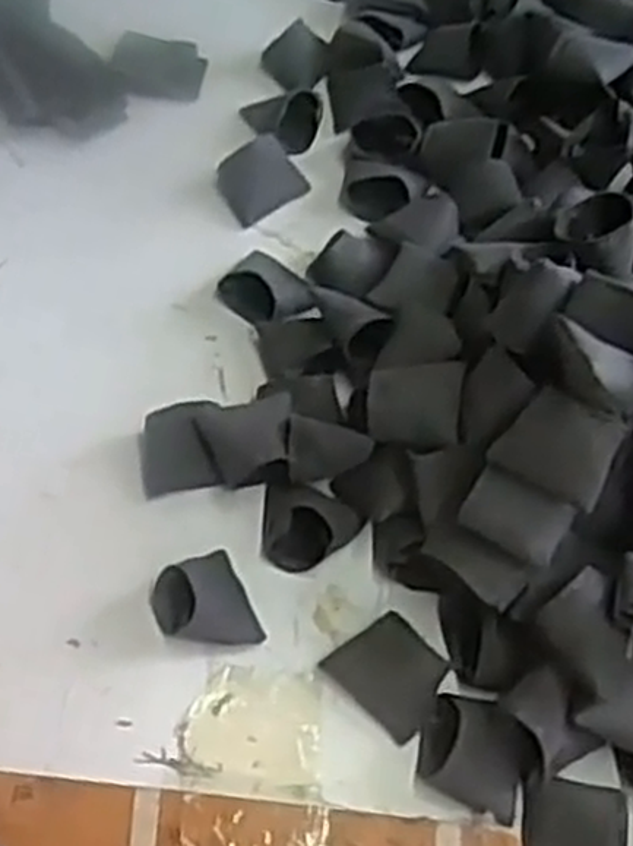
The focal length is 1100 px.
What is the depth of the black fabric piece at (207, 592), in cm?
43.5
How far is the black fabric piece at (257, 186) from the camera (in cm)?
57.0
